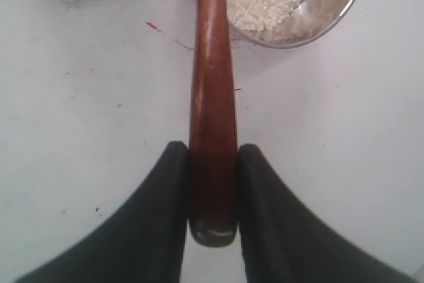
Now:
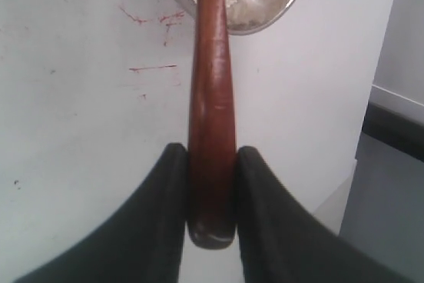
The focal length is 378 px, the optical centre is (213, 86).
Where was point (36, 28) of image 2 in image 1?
[100, 69]
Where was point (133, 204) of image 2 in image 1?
on the gripper
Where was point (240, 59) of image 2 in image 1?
[315, 76]
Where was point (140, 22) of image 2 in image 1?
hidden
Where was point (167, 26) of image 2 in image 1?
hidden
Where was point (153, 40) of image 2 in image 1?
hidden
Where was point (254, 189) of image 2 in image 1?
on the gripper
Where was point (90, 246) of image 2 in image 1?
on the gripper
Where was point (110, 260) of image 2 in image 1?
on the gripper
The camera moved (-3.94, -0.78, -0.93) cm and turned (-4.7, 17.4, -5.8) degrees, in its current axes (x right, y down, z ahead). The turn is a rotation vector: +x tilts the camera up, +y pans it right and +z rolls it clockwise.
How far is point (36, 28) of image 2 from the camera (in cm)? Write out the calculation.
Match in image 1: (100, 69)
Lens distortion: small
Without the rotation = (100, 69) rotated by (4.7, -17.4, 5.8) degrees = (-39, 13)
Disparity in x = -39 - 36 = -75 px
Pixels from centre = -39 - 213 = -252 px
Depth = (focal length * move right - pixels from centre * move ahead) / disparity = (378 * (-3.94) - (-252) * (-0.93)) / (-75) = (-1489.32 - 234.36) / (-75) = -1723.68 / (-75) = 23.0 cm
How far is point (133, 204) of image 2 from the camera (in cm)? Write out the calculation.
Match in image 1: it moves with the camera, so can't triangulate
Depth: about 8.8 cm
